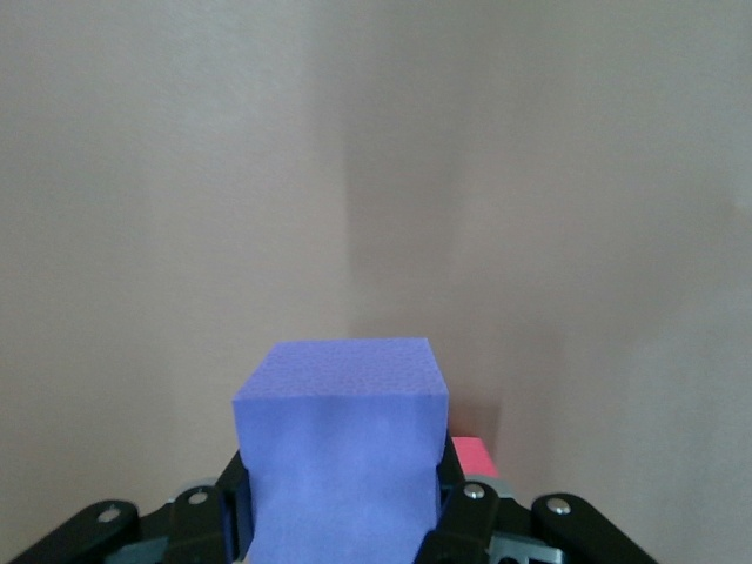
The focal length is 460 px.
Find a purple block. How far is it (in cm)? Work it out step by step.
Position in the image: (341, 420)
Endpoints: (241, 451), (442, 451)
Apparent span = 442 - 241 = 201 px
True span ~ 5.7 cm
Depth = focal length * true span / apparent span = 460 * 5.7 / 201 = 13.0 cm
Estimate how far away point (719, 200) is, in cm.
30.3
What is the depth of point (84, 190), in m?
0.269
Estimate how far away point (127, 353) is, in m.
0.291
